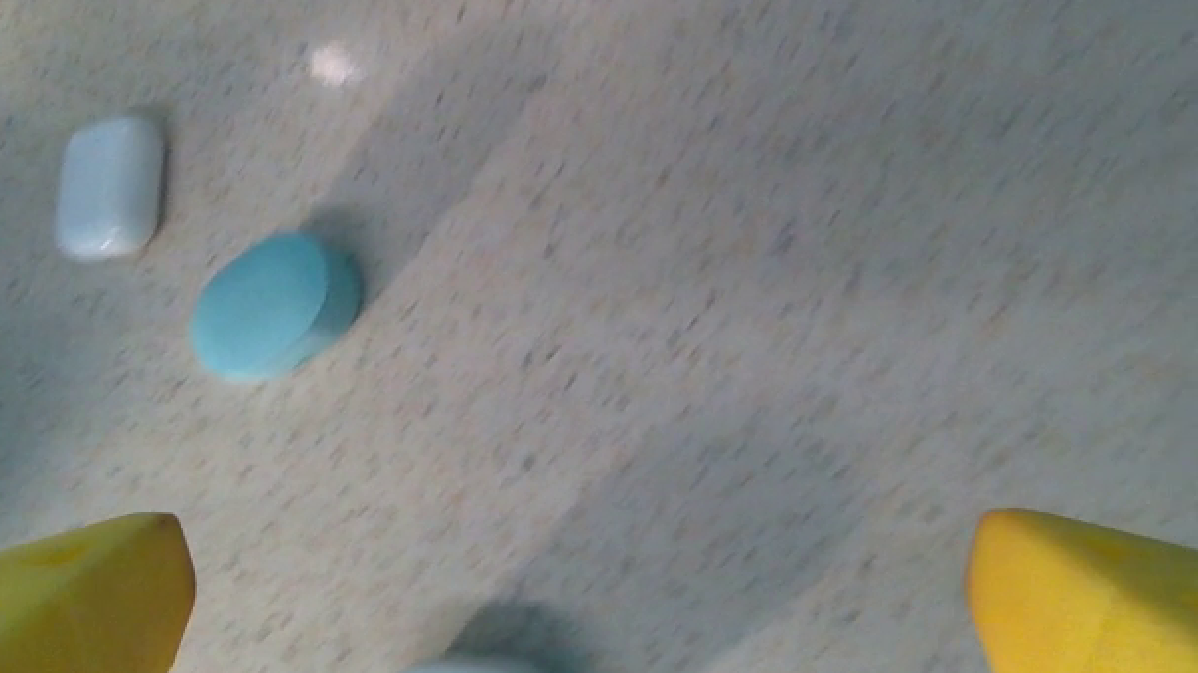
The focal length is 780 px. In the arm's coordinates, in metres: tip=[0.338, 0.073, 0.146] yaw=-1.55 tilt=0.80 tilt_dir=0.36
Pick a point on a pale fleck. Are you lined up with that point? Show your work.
Pale fleck: pixel (330, 64)
Where the gripper would land if it went straight down: (737, 519)
Offset right in the image ~ -0.146 m
Offset up in the image ~ 0.172 m
Image right, in the arm's axes = (cos(yaw), sin(yaw)) = (cos(-1.55), sin(-1.55)) = (0.021, -1.000)
Image up, in the arm's axes = (-sin(yaw), cos(yaw)) = (1.000, 0.021)
Move = offset right * image right + offset up * image up = -0.146 * (0.021, -1.000) + 0.172 * (1.000, 0.021) = (0.169, 0.150) m
Target = tip + move = (0.338, 0.073) + (0.169, 0.150) = (0.507, 0.223) m
Distance to move = sqrt(0.169**2 + 0.150**2) = 0.226 m
Lined up (within 0.02 m)? 0.226 >= 0.02, so no
